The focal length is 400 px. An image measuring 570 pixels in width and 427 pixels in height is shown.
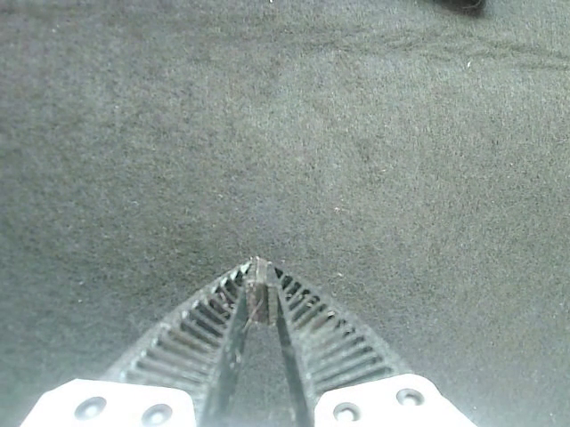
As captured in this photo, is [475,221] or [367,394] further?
[475,221]

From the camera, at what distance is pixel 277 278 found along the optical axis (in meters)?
0.12

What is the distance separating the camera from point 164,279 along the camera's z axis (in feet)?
0.47

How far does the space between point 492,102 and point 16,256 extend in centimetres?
20.9

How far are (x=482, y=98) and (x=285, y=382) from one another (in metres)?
0.16

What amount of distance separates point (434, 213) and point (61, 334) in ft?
0.49

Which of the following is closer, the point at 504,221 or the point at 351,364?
the point at 351,364

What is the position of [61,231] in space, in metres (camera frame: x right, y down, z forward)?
(-0.074, 0.008, 0.137)

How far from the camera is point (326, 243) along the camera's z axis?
160mm

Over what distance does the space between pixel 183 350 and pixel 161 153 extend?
84mm

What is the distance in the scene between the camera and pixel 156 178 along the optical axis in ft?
0.49

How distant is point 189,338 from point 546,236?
17.4 cm

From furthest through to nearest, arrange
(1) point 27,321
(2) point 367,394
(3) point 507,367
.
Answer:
(3) point 507,367
(1) point 27,321
(2) point 367,394

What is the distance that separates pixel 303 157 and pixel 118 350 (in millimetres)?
98

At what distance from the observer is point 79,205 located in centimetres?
14.1

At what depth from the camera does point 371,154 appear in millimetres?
174

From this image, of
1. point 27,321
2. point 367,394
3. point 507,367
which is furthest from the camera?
point 507,367

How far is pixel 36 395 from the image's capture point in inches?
4.95

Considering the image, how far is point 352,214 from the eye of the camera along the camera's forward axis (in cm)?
16.6

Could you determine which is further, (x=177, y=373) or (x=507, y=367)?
(x=507, y=367)

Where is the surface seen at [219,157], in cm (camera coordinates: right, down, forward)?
(-2.4, -2.0, 15.7)

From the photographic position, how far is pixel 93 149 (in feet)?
0.48

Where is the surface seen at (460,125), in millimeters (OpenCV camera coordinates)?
(83, -38, 188)
